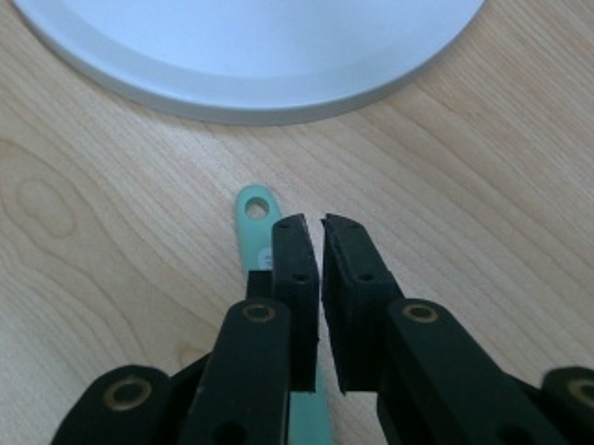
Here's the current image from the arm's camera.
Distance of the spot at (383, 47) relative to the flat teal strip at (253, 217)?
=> Just about 0.077 metres.
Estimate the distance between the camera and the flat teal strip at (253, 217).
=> That's 0.139 metres.
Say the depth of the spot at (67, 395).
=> Estimated at 0.121 metres.
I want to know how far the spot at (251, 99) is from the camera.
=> The spot at (251, 99) sits about 0.136 metres away.
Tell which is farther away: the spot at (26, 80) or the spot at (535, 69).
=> The spot at (535, 69) lies farther out.
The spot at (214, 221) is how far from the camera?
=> Around 0.137 metres.
